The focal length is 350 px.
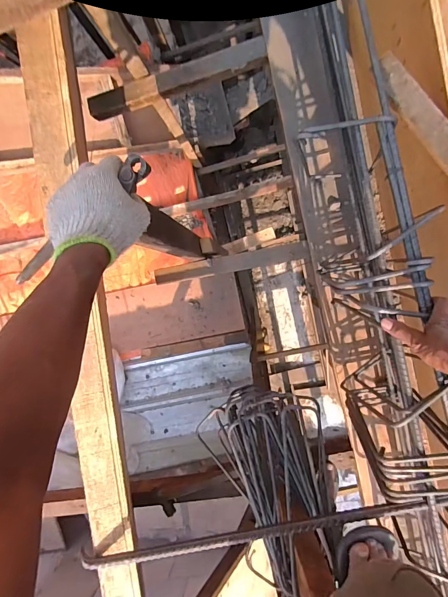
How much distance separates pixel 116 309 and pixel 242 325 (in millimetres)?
753

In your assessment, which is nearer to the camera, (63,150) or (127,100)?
(63,150)

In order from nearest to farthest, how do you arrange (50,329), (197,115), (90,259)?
(50,329), (90,259), (197,115)

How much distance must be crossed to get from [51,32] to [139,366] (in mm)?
1776

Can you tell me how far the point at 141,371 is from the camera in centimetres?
213.8

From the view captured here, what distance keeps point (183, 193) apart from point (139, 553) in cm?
179.9

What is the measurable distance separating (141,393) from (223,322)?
2.296 feet

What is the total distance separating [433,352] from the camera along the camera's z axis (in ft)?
1.589

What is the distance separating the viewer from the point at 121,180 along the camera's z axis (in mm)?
399

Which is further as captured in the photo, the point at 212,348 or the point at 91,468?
the point at 212,348

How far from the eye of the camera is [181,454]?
224.1 centimetres

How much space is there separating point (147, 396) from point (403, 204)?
1955mm

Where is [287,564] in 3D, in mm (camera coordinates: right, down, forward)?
(121, 506, 664)

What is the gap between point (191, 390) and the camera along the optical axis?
2146mm

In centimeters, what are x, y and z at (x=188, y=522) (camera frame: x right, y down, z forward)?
(-22.5, 140.4, 219.3)

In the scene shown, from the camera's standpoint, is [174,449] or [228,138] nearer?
[228,138]

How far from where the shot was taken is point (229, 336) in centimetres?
202.6

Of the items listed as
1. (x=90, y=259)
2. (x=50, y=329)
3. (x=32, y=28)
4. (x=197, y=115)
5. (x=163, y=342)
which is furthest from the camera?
(x=163, y=342)

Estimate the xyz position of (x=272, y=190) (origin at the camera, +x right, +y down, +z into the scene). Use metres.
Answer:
(0.268, -0.603, 1.949)

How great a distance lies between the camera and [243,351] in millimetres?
2068

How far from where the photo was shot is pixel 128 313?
6.640ft

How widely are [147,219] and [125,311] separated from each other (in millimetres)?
1750

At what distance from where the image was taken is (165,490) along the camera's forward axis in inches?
41.04
